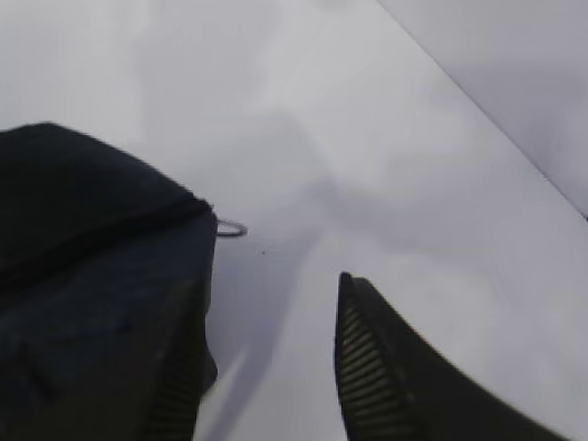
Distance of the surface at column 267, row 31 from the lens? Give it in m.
0.423 m

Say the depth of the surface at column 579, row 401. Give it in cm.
34.9 cm

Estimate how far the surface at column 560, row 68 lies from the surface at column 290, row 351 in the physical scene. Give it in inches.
9.6 in

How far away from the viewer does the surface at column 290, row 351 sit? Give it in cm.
33.2 cm

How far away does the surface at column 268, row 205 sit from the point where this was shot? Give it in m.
0.367 m

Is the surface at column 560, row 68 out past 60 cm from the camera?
no

